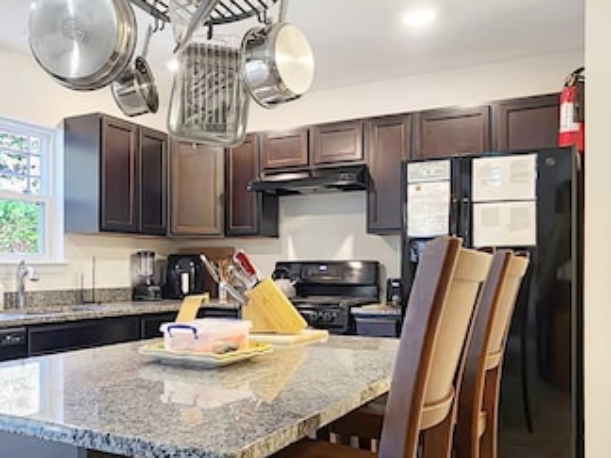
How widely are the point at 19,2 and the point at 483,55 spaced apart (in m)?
2.82

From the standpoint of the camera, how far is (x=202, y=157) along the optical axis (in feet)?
16.6

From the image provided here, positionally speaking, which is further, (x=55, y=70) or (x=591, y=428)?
(x=591, y=428)

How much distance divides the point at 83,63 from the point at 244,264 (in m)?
1.05

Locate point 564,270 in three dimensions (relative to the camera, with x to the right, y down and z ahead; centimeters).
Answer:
(127, 23, 357)

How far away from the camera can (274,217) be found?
17.0 ft

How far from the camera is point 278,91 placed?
191 centimetres

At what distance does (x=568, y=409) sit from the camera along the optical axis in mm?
3507

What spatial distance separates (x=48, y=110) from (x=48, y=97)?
0.28 feet

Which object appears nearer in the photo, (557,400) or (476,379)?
(476,379)

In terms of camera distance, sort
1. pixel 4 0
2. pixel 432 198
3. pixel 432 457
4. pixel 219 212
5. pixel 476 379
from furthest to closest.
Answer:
pixel 219 212 → pixel 432 198 → pixel 4 0 → pixel 476 379 → pixel 432 457

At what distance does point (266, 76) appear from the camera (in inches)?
73.9

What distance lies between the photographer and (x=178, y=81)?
192cm

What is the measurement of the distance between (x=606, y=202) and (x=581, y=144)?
0.54m

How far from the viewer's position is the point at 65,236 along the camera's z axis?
4.29 m

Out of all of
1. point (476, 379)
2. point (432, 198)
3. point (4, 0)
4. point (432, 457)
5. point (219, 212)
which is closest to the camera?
point (432, 457)

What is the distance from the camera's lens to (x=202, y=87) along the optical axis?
194 centimetres

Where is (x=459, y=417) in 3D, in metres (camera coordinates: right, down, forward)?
(0.41, 0.51, 1.81)

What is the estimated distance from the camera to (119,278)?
15.7ft

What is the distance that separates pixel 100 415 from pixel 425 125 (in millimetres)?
3730

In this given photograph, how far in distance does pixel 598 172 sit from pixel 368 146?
1610mm

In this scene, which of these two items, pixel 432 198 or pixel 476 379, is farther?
pixel 432 198

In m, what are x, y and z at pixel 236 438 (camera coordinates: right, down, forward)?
(-0.11, 0.33, 1.00)
